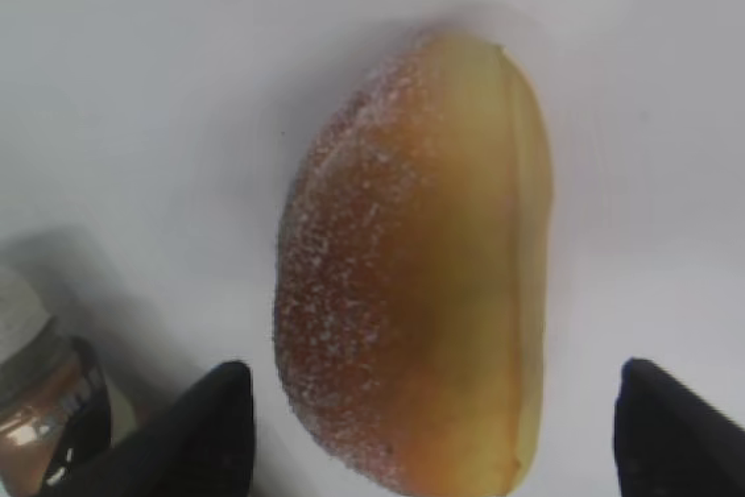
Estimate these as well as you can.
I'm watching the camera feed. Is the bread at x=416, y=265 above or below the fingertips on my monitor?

Above.

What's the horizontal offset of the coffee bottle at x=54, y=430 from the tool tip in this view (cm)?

Left: 10.0 cm.

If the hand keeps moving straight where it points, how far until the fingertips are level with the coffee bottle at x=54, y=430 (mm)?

Around 41 mm.

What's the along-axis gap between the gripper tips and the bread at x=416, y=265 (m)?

Around 0.011 m.

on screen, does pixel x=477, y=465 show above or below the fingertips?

Below.

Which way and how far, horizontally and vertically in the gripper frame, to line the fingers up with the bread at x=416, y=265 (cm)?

Left: 0.4 cm / up: 2.4 cm.

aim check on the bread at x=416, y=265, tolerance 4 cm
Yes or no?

Yes.

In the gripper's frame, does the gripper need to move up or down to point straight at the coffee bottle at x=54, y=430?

Down.

